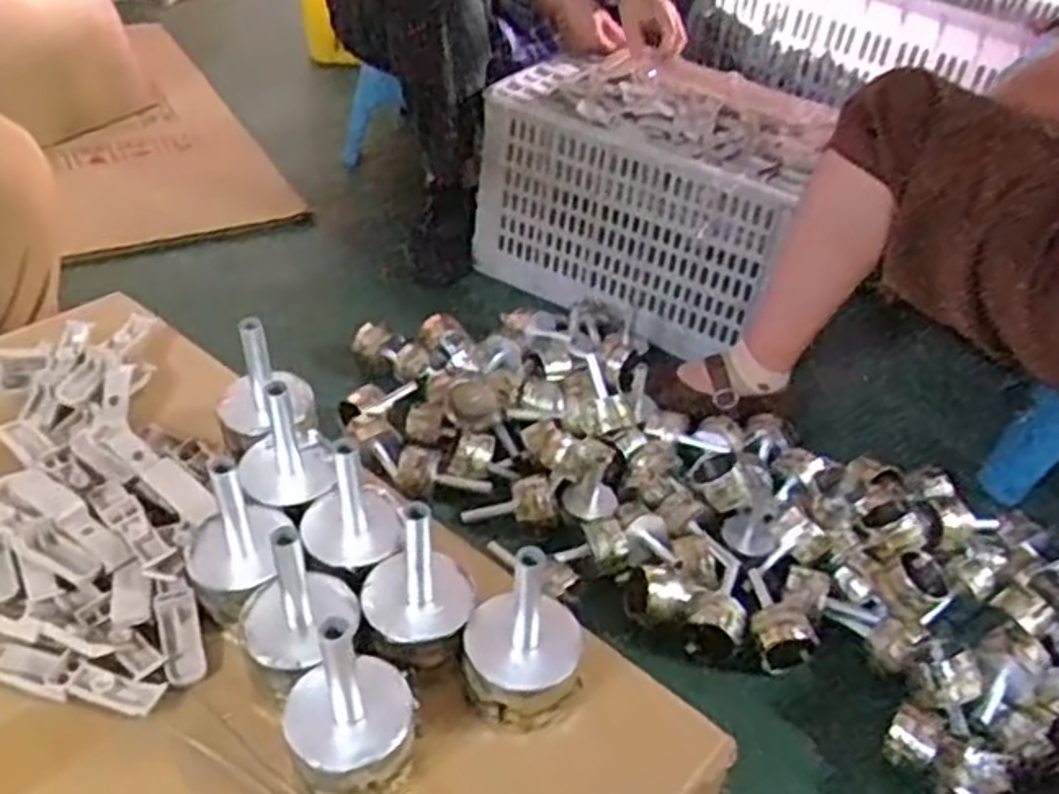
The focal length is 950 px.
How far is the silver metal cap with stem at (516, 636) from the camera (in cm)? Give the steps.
Opposite edges: (530, 545), (530, 728)
Physical span ≈ 9.5 cm
Apparent span = 728 - 545 = 183 px
Depth = focal length * physical span / apparent span = 950 * 9.5 / 183 = 49.3 cm
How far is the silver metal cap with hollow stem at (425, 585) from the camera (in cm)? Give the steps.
Opposite edges: (430, 509), (368, 626)
Physical span ≈ 7.1 cm
Apparent span = sqrt((430 - 368)^2 + (626 - 509)^2) = 132 px
Depth = focal length * physical span / apparent span = 950 * 7.1 / 132 = 51.1 cm
